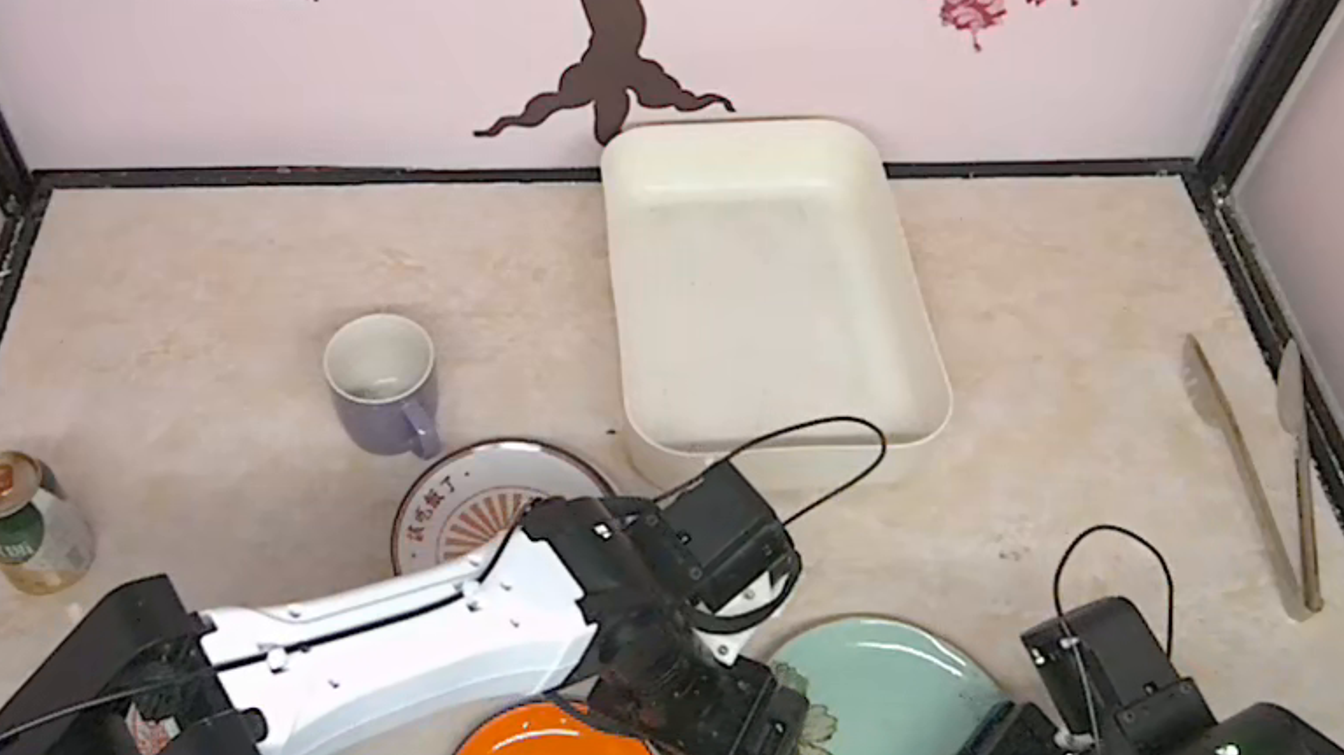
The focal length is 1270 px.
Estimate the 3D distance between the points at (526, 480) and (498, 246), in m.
0.276
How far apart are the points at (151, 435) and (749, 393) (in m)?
0.497
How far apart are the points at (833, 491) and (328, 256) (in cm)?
57.0
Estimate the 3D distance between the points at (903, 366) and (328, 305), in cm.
50.6
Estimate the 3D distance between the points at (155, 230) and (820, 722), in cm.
74.1
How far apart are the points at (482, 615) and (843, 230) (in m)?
0.741
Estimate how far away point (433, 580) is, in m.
0.550
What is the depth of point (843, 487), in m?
0.785
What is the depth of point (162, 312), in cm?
114.3
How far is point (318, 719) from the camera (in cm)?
47.8
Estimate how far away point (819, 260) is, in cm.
118.3
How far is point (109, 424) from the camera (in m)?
1.054
